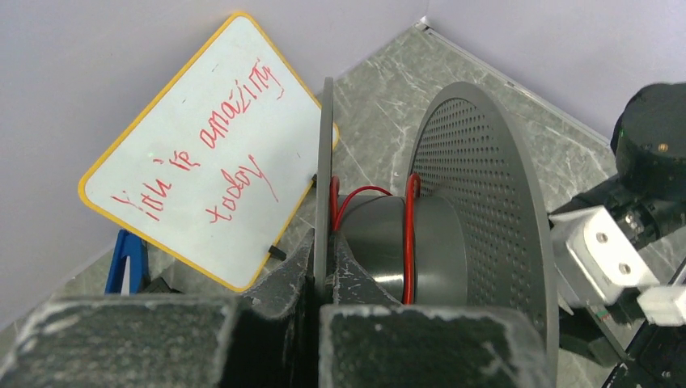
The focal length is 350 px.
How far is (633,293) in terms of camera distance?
0.185 m

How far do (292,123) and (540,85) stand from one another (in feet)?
1.849

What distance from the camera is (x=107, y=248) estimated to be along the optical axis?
62.0 centimetres

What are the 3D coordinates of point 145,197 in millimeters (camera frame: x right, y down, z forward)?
(-250, 2, 441)

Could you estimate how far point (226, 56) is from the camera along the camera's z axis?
0.503 meters

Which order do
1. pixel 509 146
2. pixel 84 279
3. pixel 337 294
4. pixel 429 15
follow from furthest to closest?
1. pixel 429 15
2. pixel 84 279
3. pixel 509 146
4. pixel 337 294

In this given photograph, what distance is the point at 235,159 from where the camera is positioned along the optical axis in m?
0.527

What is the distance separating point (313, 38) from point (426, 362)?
70.2cm

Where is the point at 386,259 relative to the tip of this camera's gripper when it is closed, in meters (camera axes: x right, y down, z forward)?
(0.026, 0.011, 0.007)

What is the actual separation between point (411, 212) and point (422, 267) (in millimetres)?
26

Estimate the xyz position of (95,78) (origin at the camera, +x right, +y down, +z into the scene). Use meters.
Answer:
(-0.310, -0.148, 0.434)

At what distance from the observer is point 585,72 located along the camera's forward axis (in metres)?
0.677

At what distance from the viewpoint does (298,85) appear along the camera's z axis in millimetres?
601

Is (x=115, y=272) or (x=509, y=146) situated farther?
(x=115, y=272)

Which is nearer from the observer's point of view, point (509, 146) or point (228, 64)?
point (509, 146)

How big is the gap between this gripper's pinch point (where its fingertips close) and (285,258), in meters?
0.456

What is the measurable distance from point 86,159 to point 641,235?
0.636m

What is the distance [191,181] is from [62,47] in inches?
8.04

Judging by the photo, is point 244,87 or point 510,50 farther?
point 510,50

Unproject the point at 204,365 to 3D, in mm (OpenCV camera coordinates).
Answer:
(-12, 15, 31)

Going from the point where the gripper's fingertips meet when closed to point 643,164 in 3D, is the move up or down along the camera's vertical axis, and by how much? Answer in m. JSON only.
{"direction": "up", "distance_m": 0.038}

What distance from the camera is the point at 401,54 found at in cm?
80.8

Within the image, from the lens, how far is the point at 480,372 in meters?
0.030

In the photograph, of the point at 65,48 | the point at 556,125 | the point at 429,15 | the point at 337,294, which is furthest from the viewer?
the point at 429,15

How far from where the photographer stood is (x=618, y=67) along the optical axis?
629 mm

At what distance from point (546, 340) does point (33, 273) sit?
2.355 feet

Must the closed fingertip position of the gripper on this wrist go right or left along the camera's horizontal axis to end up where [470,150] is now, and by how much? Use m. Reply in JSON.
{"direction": "right", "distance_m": 0.062}
